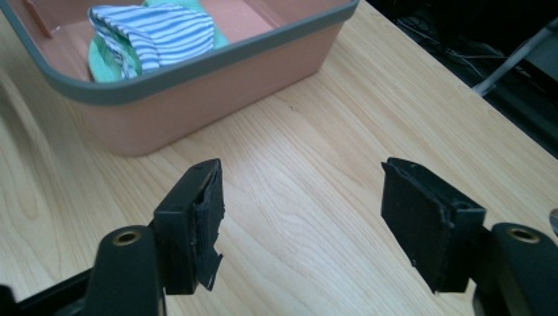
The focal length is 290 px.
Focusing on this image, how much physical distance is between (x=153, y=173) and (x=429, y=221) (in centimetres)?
21.0

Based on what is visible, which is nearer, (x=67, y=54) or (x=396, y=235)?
(x=396, y=235)

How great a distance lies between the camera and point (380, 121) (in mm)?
315

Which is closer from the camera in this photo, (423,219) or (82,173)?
(423,219)

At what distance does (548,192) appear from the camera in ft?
1.026

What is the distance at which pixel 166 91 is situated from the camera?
0.186m

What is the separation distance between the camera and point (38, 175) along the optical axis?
0.211m

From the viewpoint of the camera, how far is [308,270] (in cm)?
21.7

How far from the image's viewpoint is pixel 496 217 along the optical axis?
28.0cm

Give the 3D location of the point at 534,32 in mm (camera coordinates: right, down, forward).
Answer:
(1136, -556, 1262)

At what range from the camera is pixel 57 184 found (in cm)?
21.1

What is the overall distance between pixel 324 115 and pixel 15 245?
0.270 meters

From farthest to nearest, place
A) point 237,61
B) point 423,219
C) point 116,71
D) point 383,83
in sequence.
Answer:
point 383,83
point 116,71
point 237,61
point 423,219

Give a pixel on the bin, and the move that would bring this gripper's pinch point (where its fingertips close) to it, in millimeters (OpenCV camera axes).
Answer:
(217, 86), offset (-56, -62, 108)

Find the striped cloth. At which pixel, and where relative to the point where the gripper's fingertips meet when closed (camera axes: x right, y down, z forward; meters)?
(158,32), offset (-0.122, -0.125, 0.157)

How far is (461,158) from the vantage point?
1.026 ft

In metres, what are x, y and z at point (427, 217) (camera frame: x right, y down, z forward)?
(0.039, 0.016, 0.074)

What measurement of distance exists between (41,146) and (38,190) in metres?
0.038

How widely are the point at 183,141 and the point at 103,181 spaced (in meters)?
0.069
